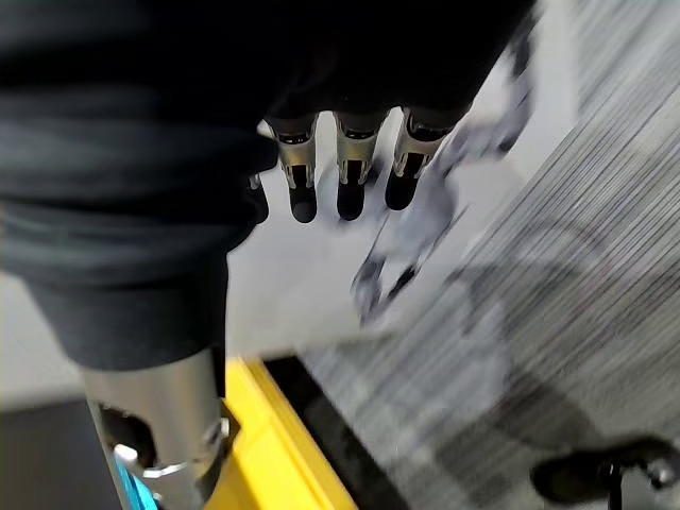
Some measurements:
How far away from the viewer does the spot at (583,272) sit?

44.7 centimetres

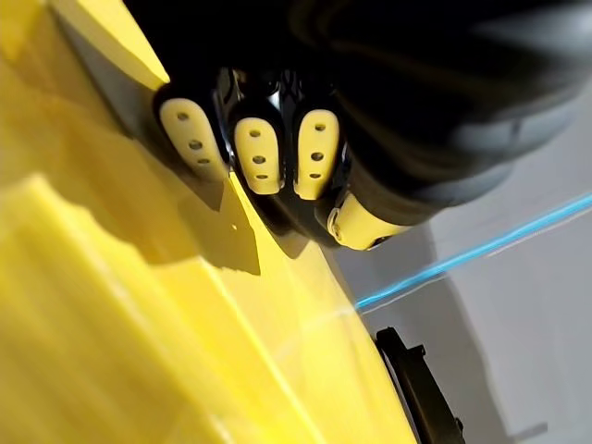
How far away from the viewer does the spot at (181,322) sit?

6.5 centimetres

